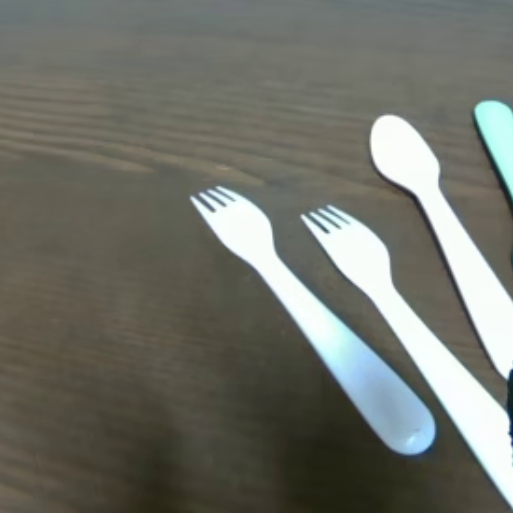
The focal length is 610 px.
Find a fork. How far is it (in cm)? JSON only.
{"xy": [388, 403], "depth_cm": 23.5}
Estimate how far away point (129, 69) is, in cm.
40.7
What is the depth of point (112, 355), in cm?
25.5
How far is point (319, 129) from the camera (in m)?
0.357
